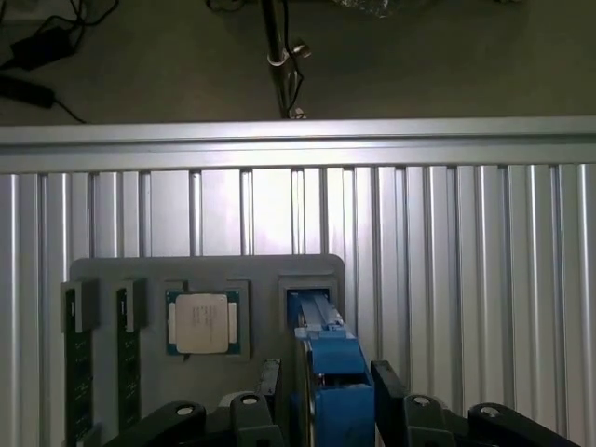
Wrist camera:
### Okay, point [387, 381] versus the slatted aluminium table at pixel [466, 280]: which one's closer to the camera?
Closer: point [387, 381]

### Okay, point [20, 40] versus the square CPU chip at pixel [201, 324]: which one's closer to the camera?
Closer: the square CPU chip at pixel [201, 324]

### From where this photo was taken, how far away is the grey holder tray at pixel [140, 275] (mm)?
It's roughly 271 mm from the lens.

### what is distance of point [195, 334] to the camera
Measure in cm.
Roughly 25.7 cm.

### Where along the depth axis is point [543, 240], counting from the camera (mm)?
Roughly 282 mm from the viewpoint.

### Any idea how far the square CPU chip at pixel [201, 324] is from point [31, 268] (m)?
0.145 m

